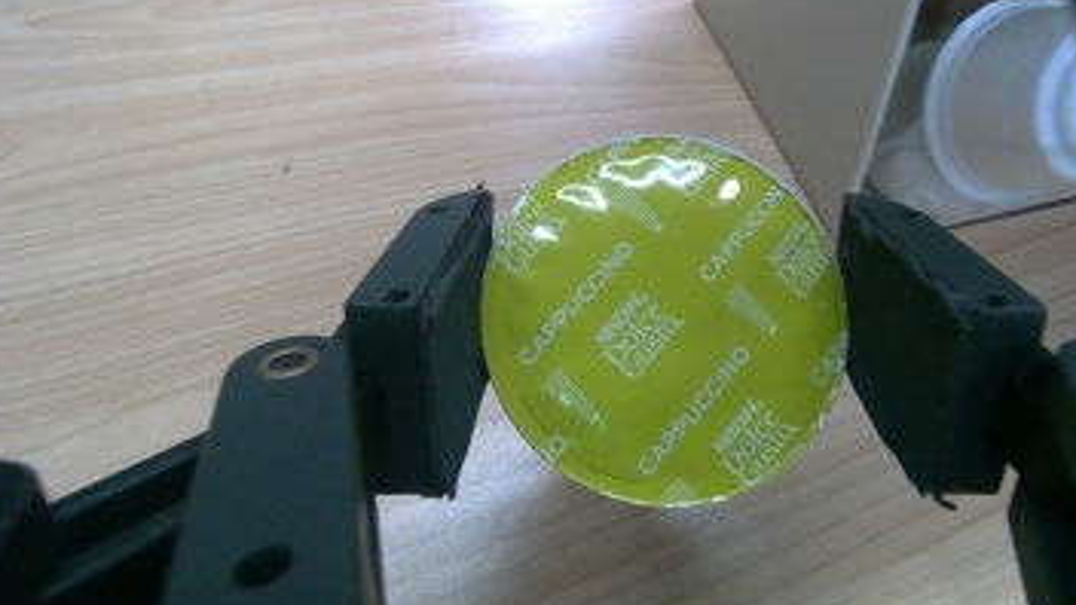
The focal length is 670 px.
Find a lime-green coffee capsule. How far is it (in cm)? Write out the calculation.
Pixel: (664, 322)
Opposite edges: (664, 139), (664, 505)
Size in pixels = 505 - 139 = 366 px
Physical size: about 4.7 cm
Depth = focal length * physical size / size in pixels = 670 * 4.7 / 366 = 8.6 cm
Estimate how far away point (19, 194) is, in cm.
18.7
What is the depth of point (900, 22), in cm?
15.6
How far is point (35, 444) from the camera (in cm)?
15.0
